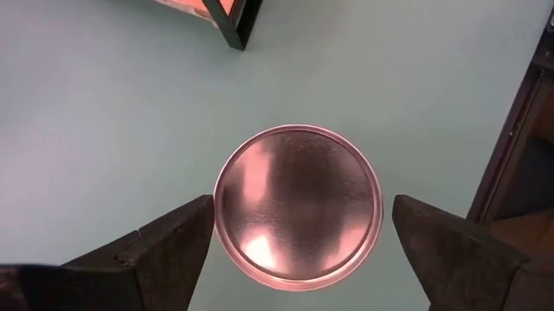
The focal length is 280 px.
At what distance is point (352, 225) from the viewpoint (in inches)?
3.99

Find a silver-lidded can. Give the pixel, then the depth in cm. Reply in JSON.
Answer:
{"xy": [298, 202], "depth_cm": 10.3}

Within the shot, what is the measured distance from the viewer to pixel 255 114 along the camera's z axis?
0.20 metres

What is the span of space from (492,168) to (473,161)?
0.02 meters

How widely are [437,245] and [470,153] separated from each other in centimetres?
15.5

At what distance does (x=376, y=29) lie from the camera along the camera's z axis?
201mm

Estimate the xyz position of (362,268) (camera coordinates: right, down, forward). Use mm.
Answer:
(61, 82, 207)

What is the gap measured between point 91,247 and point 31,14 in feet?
0.59

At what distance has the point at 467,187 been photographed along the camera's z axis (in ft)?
0.67

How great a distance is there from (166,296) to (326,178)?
0.06 metres

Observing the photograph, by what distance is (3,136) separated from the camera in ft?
0.69

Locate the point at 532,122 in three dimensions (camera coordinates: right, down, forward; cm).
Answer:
(18.2, -2.6, 19.9)

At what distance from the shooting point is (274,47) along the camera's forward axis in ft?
0.67

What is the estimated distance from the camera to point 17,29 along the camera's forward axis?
0.677 feet

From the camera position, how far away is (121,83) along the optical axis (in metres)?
0.21
